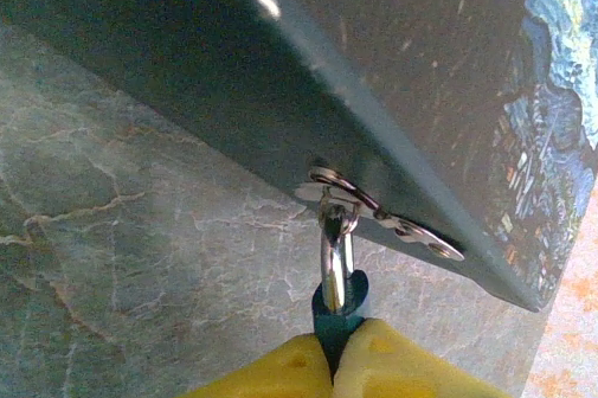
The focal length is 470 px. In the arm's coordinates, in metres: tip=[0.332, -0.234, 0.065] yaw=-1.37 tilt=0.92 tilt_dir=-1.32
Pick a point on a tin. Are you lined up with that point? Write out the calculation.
Tin: pixel (429, 37)
Where the gripper would land if lowered straight down: (176, 264)
Error right in the image ≈ -0.004 m
Error up in the image ≈ 0.063 m
Image right, in the arm's axes = (cos(yaw), sin(yaw)) = (cos(-1.37), sin(-1.37)) = (0.199, -0.980)
Image up, in the arm's axes = (-sin(yaw), cos(yaw)) = (0.980, 0.199)
Move = error right × image right + error up × image up = -0.004 × (0.199, -0.980) + 0.063 × (0.980, 0.199) = (0.061, 0.016) m
Goal = tip + move = (0.332, -0.234) + (0.061, 0.016) = (0.393, -0.218) m
Length of the move = √(0.061² + 0.016²) = 0.063 m
Lined up (within 0.02 m)? 0.063 ≥ 0.02, so no
